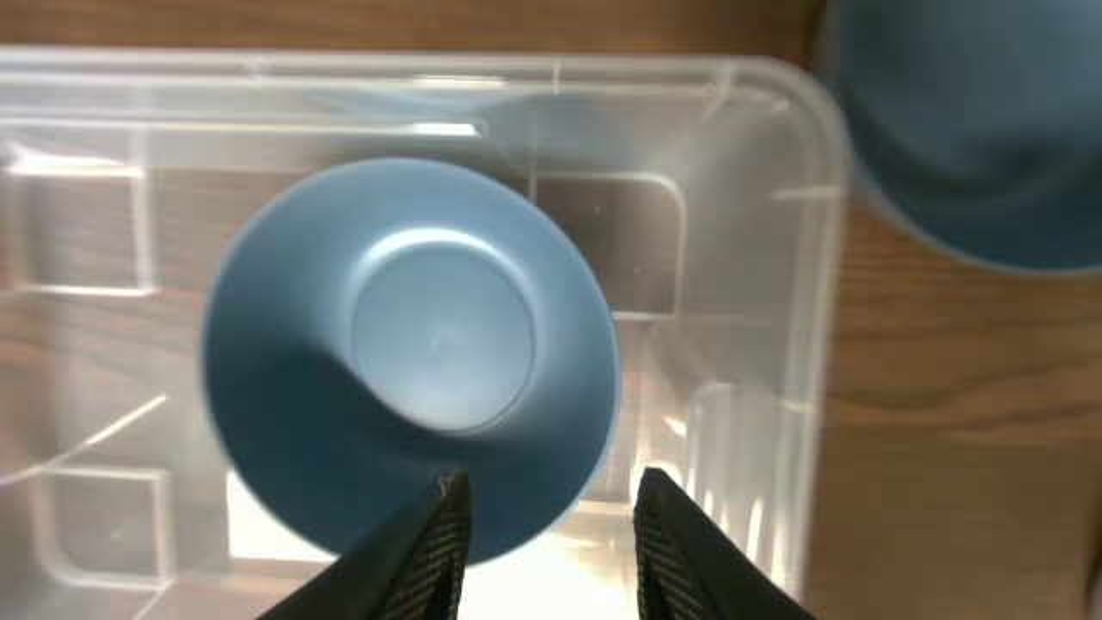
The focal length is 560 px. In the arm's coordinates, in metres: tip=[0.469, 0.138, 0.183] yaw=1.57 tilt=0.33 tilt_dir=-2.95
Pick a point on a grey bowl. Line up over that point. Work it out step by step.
Grey bowl: at (410, 352)
Going straight down, the gripper lands at: (570, 349)
Gap right in the picture ≈ -0.083 m
Gap up in the picture ≈ -0.009 m
Picture right, in the arm's axes = (cos(yaw), sin(yaw)) = (cos(1.57), sin(1.57)) = (0.001, 1.000)
Picture up, in the arm's axes = (-sin(yaw), cos(yaw)) = (-1.000, 0.001)
Move = gap right × picture right + gap up × picture up = -0.083 × (0.001, 1.000) + (-0.009) × (-1.000, 0.001) = (0.009, -0.083) m
Goal = tip + move = (0.469, 0.138) + (0.009, -0.083) = (0.478, 0.055) m
Distance to move = √(0.009² + (-0.083)²) = 0.083 m
Lined up before the move (within 0.02 m)? 0.083 ≥ 0.02, so no
